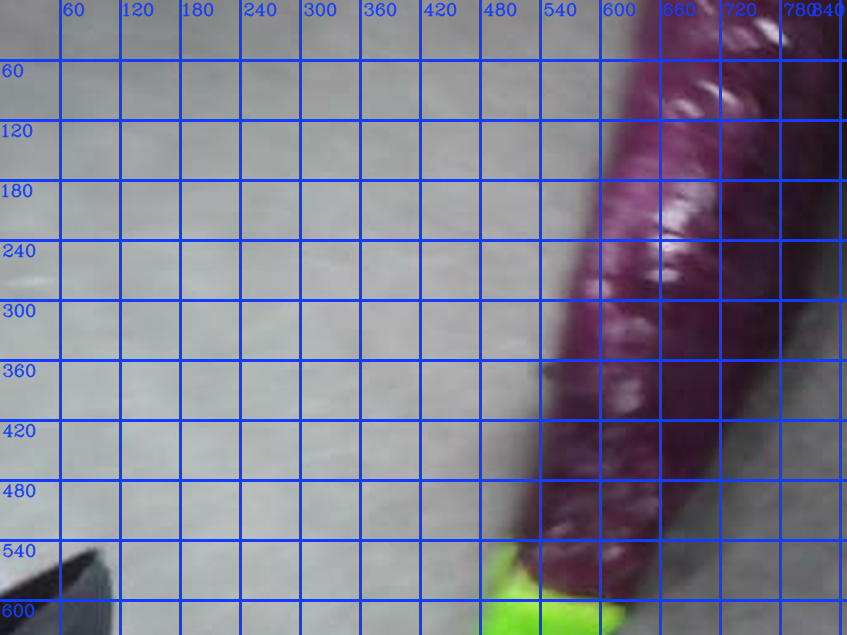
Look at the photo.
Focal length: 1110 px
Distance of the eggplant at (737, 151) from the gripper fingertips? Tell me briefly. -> Measured at the fingertips, my distance to the eggplant at (737, 151) is 6.6 cm.
